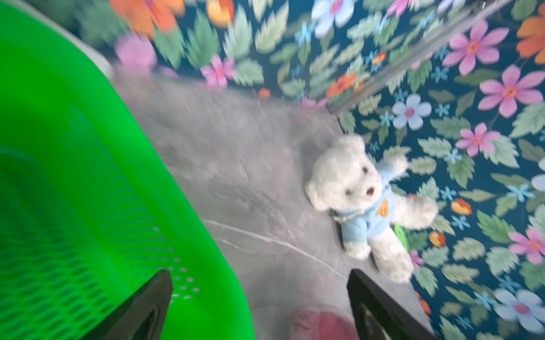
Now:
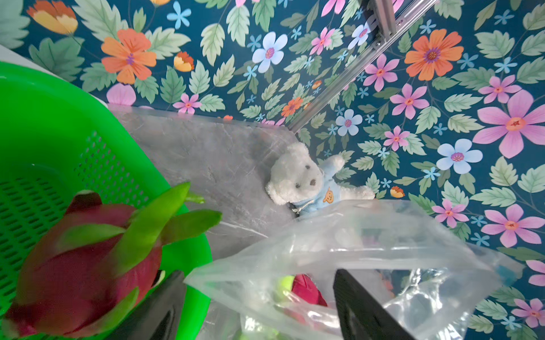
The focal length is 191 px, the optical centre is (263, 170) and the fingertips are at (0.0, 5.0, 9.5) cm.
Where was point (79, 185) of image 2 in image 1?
[63, 182]
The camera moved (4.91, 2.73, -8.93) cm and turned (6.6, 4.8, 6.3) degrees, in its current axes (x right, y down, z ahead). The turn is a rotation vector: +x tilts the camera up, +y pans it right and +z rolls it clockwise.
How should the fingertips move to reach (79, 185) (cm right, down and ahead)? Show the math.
Same point in image 1: (63, 182)
Lens distortion: small
Without the rotation = (63, 182) rotated by (-6.6, -4.8, -6.3) degrees = (25, 232)
Disparity in x = 25 - 79 = -54 px
Pixels from centre = 25 - 263 = -238 px
Depth = (focal length · move right - pixels from centre · move ahead) / disparity = (191 · 4.91 - (-238) · (-8.93)) / (-54) = (937.81 - 2125.34) / (-54) = -1187.53 / (-54) = 22.0 cm
Right of the camera ≈ -21.3 cm
Down from the camera ≈ 1.5 cm
From the fingertips = (right, down, depth) - fingertips = (-21.3, 1.5, 22.0) - (0.0, 5.0, 9.5) = (-21.3, -3.5, 12.5) cm
Between the fingers? no
